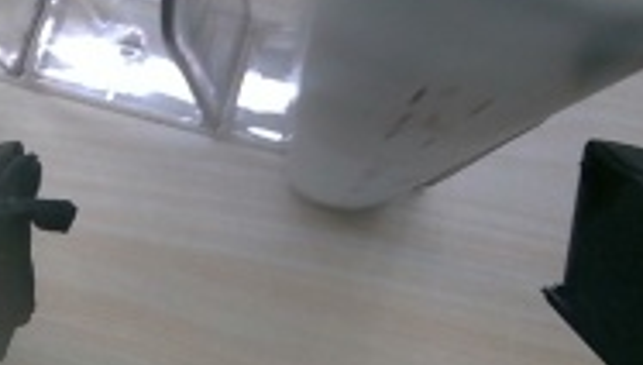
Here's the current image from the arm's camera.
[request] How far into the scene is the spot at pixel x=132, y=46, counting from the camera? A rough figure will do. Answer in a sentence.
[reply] The spot at pixel x=132, y=46 appears at a camera distance of 28 cm.
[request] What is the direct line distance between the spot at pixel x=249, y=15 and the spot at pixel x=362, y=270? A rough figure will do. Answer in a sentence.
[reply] The distance of the spot at pixel x=249, y=15 from the spot at pixel x=362, y=270 is about 10 cm.
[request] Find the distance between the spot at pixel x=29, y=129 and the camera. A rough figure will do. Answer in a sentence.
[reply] Measured from the camera, the spot at pixel x=29, y=129 is 28 cm away.
